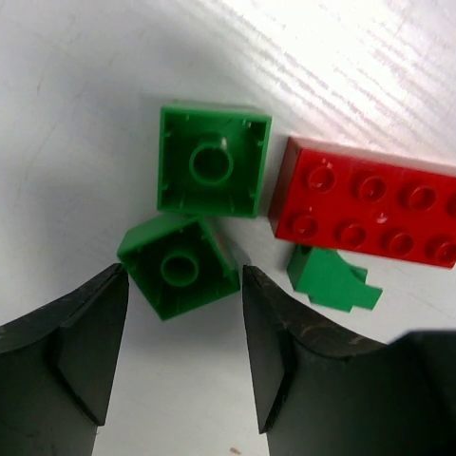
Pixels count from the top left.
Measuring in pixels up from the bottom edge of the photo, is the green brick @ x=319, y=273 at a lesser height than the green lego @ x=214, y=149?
Yes
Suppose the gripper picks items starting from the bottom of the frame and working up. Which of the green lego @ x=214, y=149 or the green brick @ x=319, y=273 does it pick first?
The green brick
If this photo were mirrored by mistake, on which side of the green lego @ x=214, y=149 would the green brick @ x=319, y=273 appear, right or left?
Left
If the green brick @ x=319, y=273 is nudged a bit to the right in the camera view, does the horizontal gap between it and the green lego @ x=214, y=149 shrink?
No
